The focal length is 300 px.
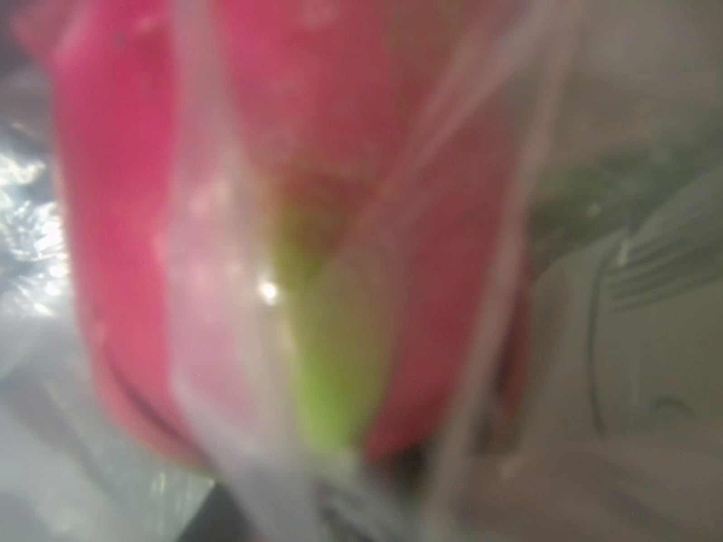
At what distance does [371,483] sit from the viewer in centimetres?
6.1

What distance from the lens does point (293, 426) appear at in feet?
0.164

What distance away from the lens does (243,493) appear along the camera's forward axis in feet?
0.177

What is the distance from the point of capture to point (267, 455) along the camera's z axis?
6.0 cm

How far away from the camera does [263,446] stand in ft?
0.186

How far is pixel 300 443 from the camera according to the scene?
0.050m

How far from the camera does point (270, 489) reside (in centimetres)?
5.5

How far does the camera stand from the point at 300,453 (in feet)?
0.160
